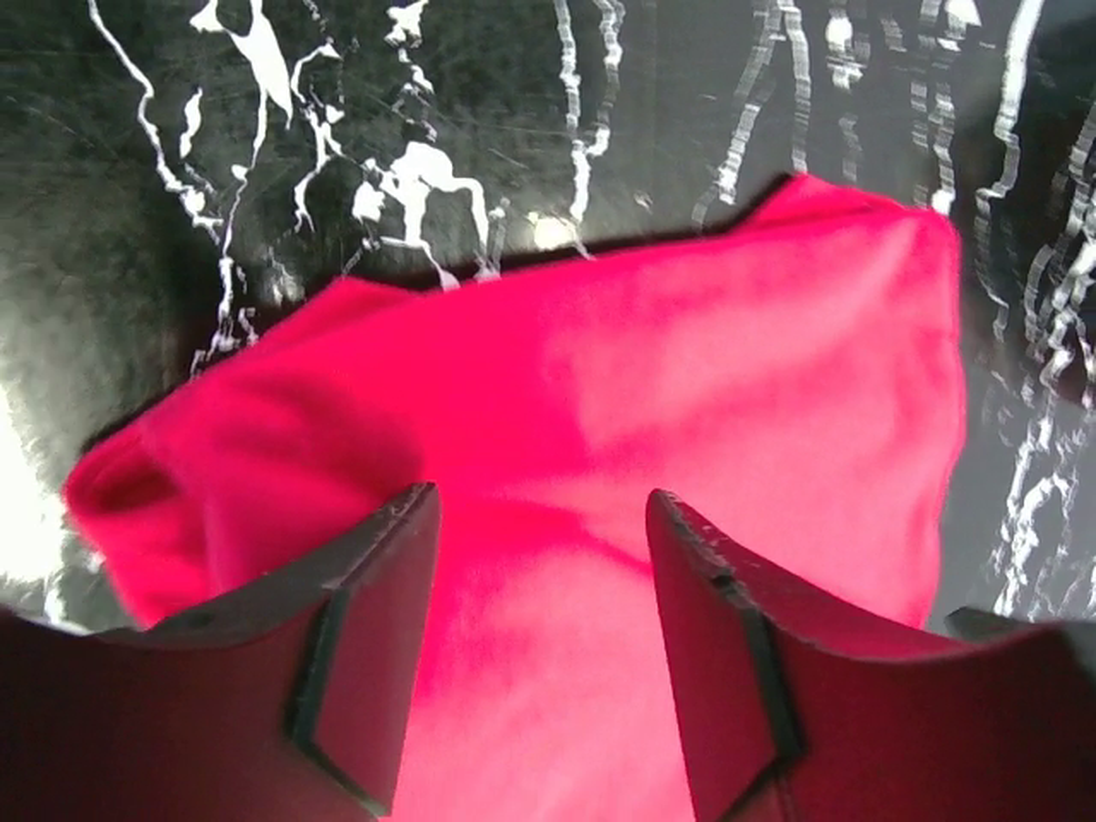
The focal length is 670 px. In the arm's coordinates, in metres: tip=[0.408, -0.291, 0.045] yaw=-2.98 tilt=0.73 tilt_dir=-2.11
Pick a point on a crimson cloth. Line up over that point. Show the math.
Crimson cloth: at (766, 372)
Spot straight below the gripper: (509, 477)
Error right in the picture ≈ 0.085 m
Error up in the picture ≈ 0.017 m
Picture right, in the arm's axes = (cos(yaw), sin(yaw)) = (cos(-2.98), sin(-2.98)) = (-0.987, -0.161)
Picture up, in the arm's axes = (-sin(yaw), cos(yaw)) = (0.161, -0.987)
Move = error right × picture right + error up × picture up = 0.085 × (-0.987, -0.161) + 0.017 × (0.161, -0.987) = (-0.081, -0.030) m
New position = tip + move = (0.408, -0.291) + (-0.081, -0.030) = (0.327, -0.321) m
Distance to move = √((-0.081)² + (-0.030)²) = 0.086 m
Lined up already (within 0.02 m)? 0.086 ≥ 0.02, so no
